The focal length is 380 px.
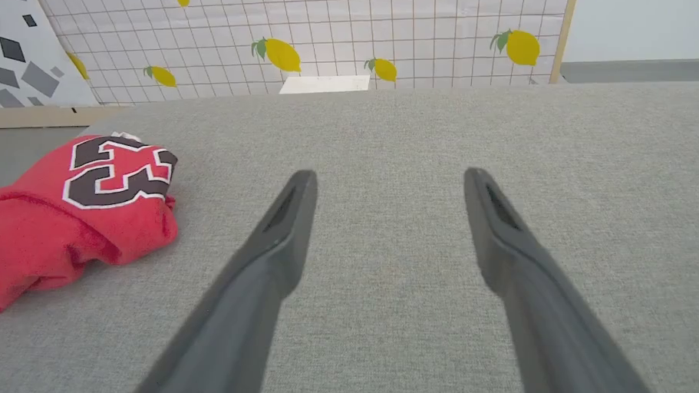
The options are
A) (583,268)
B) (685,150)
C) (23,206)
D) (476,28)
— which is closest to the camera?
(583,268)

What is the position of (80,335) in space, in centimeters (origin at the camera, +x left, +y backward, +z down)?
(16.1, -24.0, 8.3)

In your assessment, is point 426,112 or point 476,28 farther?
point 476,28

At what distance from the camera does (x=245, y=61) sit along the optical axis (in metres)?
0.926

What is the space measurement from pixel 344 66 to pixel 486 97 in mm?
583

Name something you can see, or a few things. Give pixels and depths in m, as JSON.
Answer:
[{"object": "garment", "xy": [46, 221], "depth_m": 0.239}]

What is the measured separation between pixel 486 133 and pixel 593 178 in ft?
0.312

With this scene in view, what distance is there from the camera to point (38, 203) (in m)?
0.246

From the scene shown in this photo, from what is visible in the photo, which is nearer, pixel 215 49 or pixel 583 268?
pixel 583 268

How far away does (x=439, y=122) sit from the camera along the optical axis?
353 mm

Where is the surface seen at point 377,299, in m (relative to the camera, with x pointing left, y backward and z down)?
(-0.017, -0.226, 0.060)

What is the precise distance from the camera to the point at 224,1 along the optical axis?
82.5 cm

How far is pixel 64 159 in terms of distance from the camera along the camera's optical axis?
282mm

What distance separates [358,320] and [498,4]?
0.797m

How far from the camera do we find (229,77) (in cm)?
96.4

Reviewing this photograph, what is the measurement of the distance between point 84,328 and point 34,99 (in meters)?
1.196

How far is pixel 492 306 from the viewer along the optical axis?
0.699ft

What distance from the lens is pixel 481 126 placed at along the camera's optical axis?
341mm
